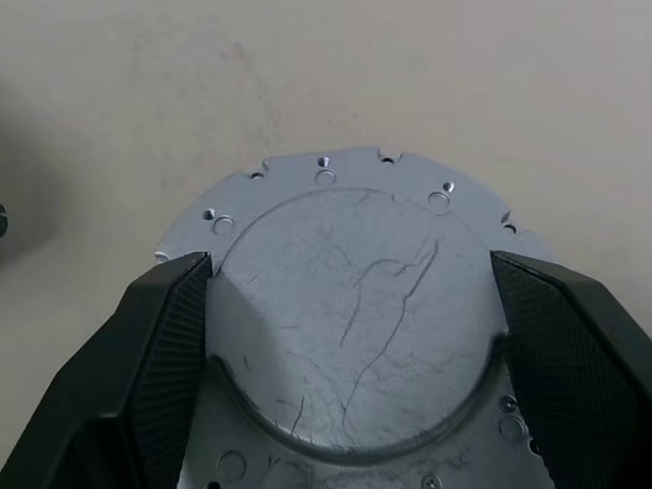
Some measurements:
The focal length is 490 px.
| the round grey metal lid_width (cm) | 6.8 |
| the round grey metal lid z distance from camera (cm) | 9.2 |
